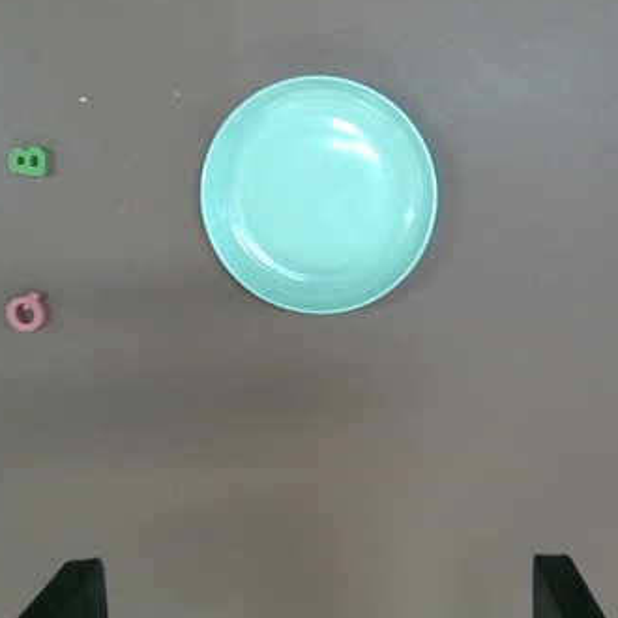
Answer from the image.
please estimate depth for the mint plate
626 mm
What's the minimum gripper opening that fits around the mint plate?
198 mm
